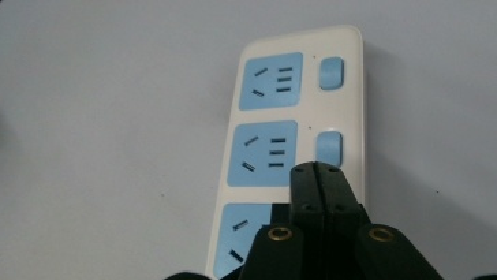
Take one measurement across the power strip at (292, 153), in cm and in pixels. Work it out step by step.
Physical span ≈ 7.0 cm
Endpoints: (225, 143), (363, 165)
Span in pixels = √((363 − 225)² + (165 − 143)²) = 140 px
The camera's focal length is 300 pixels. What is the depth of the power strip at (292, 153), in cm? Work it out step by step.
Distance = focal length × physical span / span in pixels = 300 × 7.0 / 140 = 15.0 cm
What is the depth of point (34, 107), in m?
0.28
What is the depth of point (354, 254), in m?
0.07
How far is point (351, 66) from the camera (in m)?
0.15
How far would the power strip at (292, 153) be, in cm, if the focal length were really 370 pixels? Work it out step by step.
Distance = focal length × physical span / span in pixels = 370 × 7.0 / 140 = 18.5 cm
